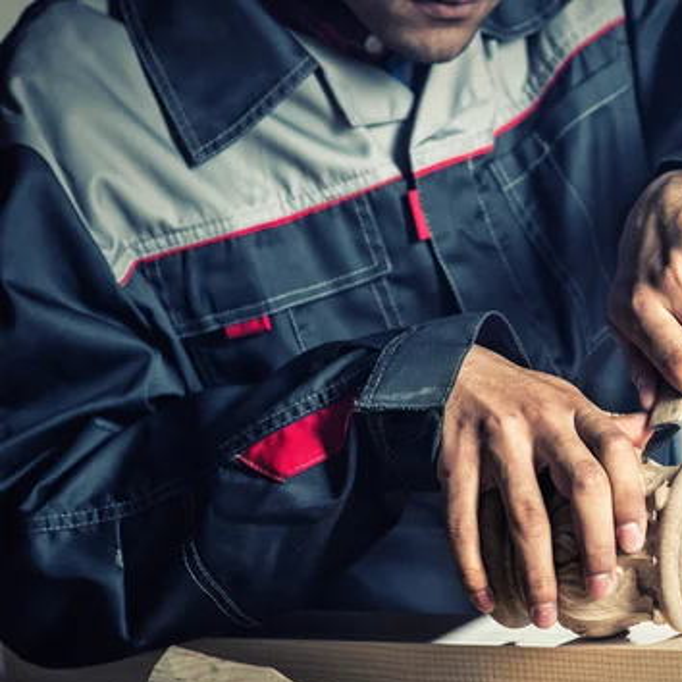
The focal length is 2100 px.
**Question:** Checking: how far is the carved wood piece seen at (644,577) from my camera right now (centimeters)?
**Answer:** about 117 centimeters

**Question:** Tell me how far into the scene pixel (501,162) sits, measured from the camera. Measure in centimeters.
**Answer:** about 157 centimeters

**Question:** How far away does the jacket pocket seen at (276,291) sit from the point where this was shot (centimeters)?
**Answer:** about 148 centimeters

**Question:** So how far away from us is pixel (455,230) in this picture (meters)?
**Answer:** about 1.53 meters

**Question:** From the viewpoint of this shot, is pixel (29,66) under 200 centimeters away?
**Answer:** yes

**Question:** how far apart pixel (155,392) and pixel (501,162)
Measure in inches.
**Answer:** about 13 inches

